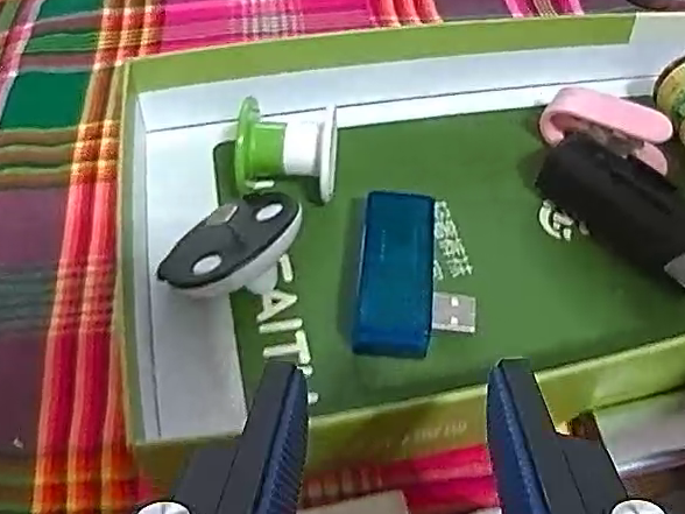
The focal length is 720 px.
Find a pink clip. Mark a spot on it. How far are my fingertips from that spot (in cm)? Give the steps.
Where the fingertips would meet: at (389, 384), depth ~ 13.1 cm
Pink clip: at (628, 127), depth ~ 24.4 cm
Ahead = object depth - fingertip depth = 24.4 - 13.1 = 11.3 cm
Right of the fingertips ~ 8.4 cm
Down from the fingertips ~ -5.9 cm
Straight-line distance = sqrt(ahead**2 + right**2 + down**2) = sqrt(11.3**2 + 8.4**2 + (-5.9)**2) = 15.3 cm
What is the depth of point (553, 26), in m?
0.27
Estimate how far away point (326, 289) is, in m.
0.22
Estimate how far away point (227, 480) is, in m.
0.09
